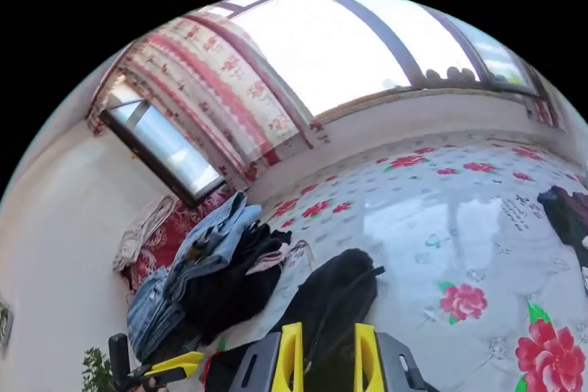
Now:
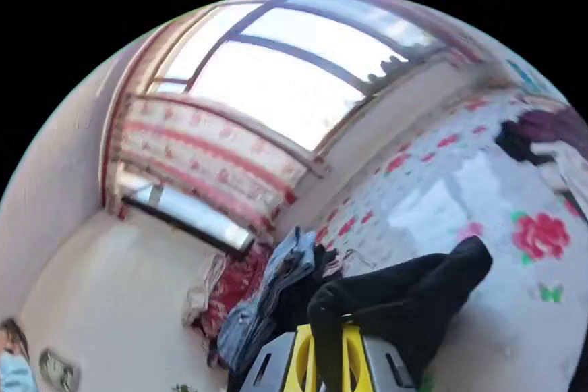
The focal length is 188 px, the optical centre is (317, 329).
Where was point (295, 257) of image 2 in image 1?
[211, 241]
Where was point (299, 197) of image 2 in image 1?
[281, 159]
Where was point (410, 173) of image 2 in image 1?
[417, 179]
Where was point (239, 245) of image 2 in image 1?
[195, 191]
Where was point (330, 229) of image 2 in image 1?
[299, 203]
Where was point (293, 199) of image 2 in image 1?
[274, 159]
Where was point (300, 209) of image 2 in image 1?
[279, 171]
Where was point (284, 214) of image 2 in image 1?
[261, 172]
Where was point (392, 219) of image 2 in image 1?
[369, 222]
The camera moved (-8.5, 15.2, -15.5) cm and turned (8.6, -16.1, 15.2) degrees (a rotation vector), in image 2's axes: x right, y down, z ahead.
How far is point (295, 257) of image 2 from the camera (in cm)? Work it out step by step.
Same point in image 1: (211, 241)
Lens distortion: too large to triangulate
Estimated depth ~ 57.5 cm
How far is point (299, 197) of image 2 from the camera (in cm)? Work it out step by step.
Same point in image 1: (281, 159)
Lens distortion: too large to triangulate
Estimated depth ~ 142.9 cm
